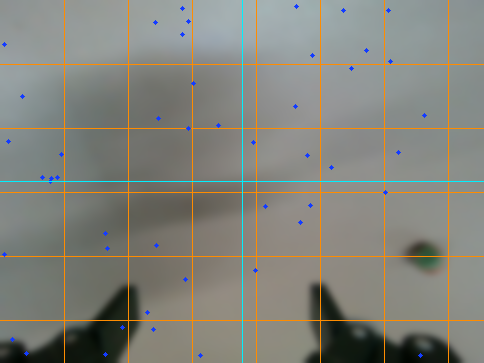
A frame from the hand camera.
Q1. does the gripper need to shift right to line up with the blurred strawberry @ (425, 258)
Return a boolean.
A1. true

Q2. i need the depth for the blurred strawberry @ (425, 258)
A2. 32.0 cm

